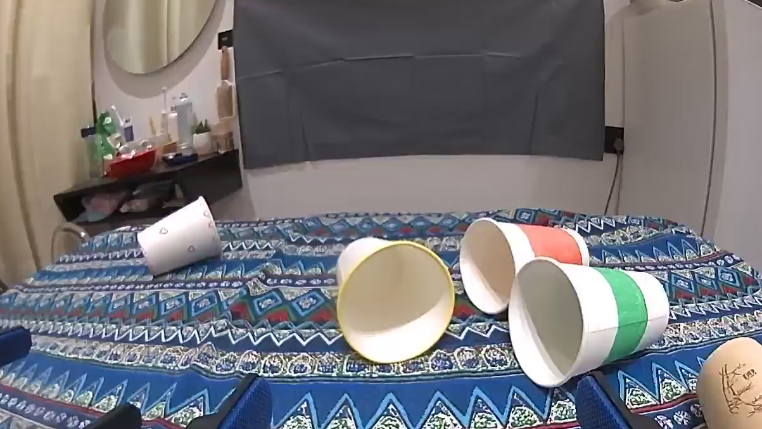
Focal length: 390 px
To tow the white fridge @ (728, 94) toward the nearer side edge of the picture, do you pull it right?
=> yes
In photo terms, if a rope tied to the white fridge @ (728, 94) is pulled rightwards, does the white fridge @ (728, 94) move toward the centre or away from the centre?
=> away from the centre
